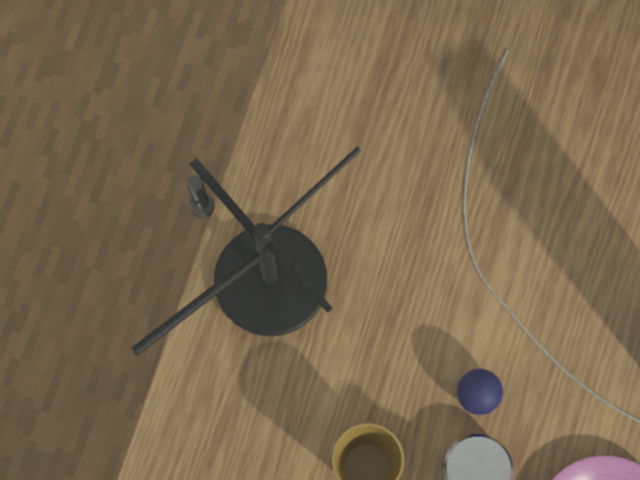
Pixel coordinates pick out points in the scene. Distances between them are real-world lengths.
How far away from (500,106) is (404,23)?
6.63 inches

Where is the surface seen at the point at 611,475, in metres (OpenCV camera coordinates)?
(0.354, 0.286, 1.868)

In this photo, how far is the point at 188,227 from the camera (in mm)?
2806

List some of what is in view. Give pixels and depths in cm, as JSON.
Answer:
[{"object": "ball", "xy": [479, 391], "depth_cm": 184.9}]

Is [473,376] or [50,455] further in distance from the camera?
[50,455]

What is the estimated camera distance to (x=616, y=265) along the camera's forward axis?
76.46 inches

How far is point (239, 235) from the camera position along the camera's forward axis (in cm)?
194.2

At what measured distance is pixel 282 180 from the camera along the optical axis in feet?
6.471

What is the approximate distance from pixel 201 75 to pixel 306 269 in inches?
40.44

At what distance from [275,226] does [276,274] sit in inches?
7.41

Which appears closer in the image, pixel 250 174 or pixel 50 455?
pixel 250 174

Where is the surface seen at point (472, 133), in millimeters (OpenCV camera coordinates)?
(197, -138, 1985)

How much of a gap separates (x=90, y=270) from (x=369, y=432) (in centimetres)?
107.6

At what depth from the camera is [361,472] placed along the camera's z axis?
187.9cm

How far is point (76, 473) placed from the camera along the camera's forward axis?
270.1 cm

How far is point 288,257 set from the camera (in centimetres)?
193.4

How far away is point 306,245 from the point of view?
76.27 inches

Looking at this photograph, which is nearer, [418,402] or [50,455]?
[418,402]
